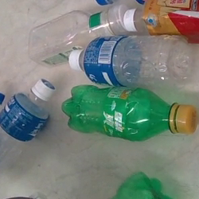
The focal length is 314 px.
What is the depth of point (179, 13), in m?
0.334
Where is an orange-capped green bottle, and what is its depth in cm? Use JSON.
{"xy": [127, 113], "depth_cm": 33.6}
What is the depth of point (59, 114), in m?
0.478
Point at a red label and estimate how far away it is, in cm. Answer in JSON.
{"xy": [190, 13], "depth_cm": 32.5}
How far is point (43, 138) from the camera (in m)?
0.482
